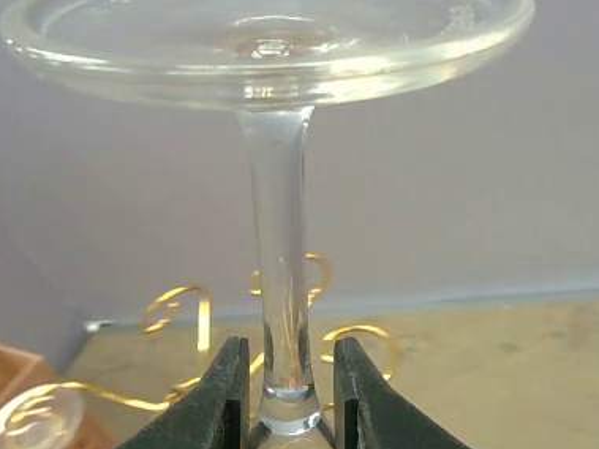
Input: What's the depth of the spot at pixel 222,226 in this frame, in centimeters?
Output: Maybe 87.7 cm.
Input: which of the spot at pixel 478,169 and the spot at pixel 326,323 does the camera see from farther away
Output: The spot at pixel 326,323 is the more distant one.
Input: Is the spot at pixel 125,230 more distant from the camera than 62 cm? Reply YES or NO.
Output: YES
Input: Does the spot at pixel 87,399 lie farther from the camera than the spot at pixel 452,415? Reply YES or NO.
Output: YES
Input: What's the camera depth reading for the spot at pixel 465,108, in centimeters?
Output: It's roughly 67.4 cm from the lens.
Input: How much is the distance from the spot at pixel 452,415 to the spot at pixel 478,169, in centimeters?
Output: ~27.8 cm
